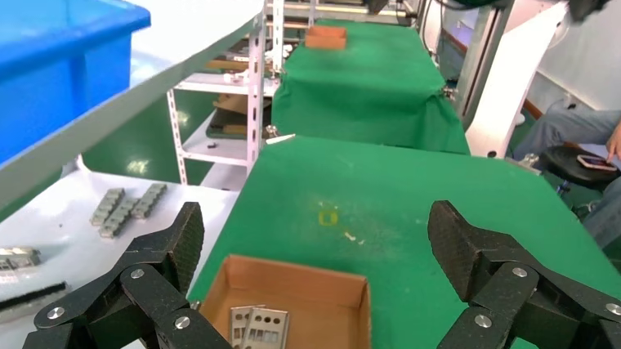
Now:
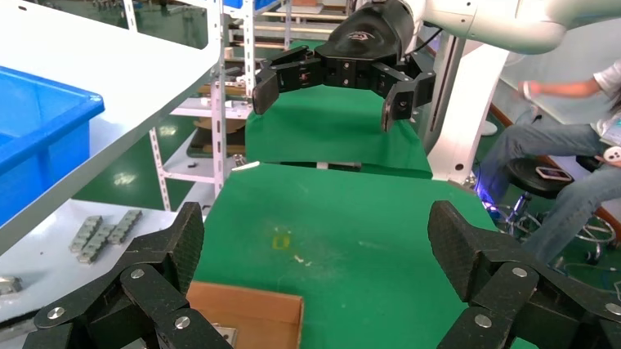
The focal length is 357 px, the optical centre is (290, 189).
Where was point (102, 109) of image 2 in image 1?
[148, 23]
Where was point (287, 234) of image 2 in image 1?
[334, 210]
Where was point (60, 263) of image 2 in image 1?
[80, 237]
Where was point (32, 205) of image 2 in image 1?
[62, 131]
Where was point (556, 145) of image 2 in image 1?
[599, 132]
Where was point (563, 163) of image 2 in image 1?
[606, 152]
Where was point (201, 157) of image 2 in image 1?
[221, 138]
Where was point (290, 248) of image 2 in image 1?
[339, 224]
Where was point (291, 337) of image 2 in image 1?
[352, 322]
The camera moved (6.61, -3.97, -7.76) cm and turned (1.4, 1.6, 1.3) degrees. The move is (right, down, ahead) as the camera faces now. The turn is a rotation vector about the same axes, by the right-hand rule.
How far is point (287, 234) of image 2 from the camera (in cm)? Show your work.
Match in image 1: (334, 210)
Lens distortion: small
With the camera's turn undone = (334, 210) rotated by (-1.4, -1.6, -1.3) degrees = (325, 218)
Parallax in x = 325 − 287 = 38 px
Pixels from centre = 325 − 290 = 35 px
Depth = (focal length × move right − pixels from centre × move ahead) / parallax = (357 × 6.61 − 35 × (-7.76)) / 38 = (2359.77 − (-271.6)) / 38 = 2631.37 / 38 = 69.2 cm
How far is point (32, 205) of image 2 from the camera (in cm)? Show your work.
Match in image 1: (62, 131)
Lens distortion: small
With the camera's turn undone = (62, 131) rotated by (-1.4, -1.6, -1.3) degrees = (47, 144)
Parallax in y = 144 − 205 = -61 px
Pixels from centre = 144 − 189 = -45 px
Depth = (focal length × move down − pixels from centre × move ahead) / parallax = (357 × (-3.97) − (-45) × (-7.76)) / (-61) = (-1417.29 − 349.2) / (-61) = -1766.49 / (-61) = 29.0 cm
